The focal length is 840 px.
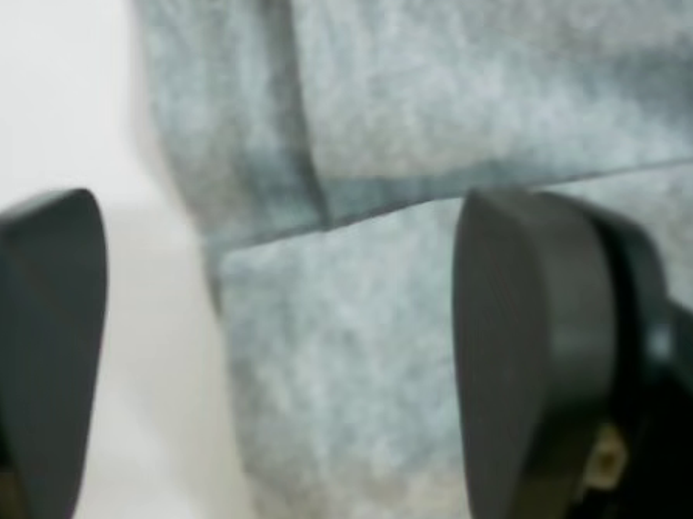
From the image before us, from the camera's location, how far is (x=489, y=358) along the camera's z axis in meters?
0.099

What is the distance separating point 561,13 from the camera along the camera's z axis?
0.526 feet

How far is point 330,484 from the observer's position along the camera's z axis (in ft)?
0.617

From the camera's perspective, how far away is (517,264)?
9.1 centimetres

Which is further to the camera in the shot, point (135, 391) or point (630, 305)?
point (135, 391)

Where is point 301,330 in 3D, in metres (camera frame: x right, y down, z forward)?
(-0.010, 0.015, 0.176)

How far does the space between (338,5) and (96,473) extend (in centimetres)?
13.2

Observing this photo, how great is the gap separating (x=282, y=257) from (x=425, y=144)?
36 mm

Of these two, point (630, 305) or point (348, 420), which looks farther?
point (348, 420)

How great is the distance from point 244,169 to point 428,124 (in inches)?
1.64

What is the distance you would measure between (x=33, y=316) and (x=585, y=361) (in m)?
0.059

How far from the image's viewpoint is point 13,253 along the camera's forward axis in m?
0.088

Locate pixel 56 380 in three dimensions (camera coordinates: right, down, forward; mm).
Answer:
(-35, 15, 98)

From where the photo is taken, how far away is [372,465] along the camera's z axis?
185 mm

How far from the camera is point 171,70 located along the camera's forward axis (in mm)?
182

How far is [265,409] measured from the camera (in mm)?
184

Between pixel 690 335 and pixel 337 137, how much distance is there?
3.84 inches

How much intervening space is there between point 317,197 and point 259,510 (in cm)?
7.4

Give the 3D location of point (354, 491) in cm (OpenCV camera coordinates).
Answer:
(0.1, 5.2, 18.8)

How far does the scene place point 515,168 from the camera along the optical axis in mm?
165
